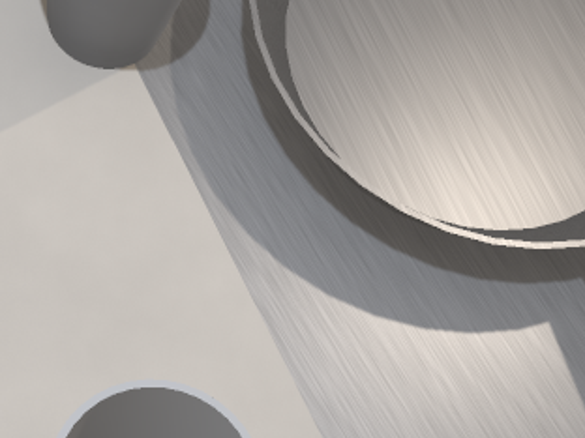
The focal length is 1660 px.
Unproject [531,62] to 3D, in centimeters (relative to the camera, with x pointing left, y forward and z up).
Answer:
(-11.5, 81.4, 7.6)

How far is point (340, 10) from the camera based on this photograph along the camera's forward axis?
2.626 ft

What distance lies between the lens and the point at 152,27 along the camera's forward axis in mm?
727

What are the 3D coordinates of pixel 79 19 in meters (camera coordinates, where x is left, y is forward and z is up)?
(0.092, 0.718, 0.087)

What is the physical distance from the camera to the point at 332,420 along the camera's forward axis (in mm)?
717

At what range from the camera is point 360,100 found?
78.2cm

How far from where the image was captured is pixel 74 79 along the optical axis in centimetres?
75.3

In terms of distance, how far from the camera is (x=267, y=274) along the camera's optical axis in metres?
0.738

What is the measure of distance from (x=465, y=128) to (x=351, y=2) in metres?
0.082

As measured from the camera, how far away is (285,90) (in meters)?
0.726

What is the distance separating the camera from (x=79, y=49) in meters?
0.746

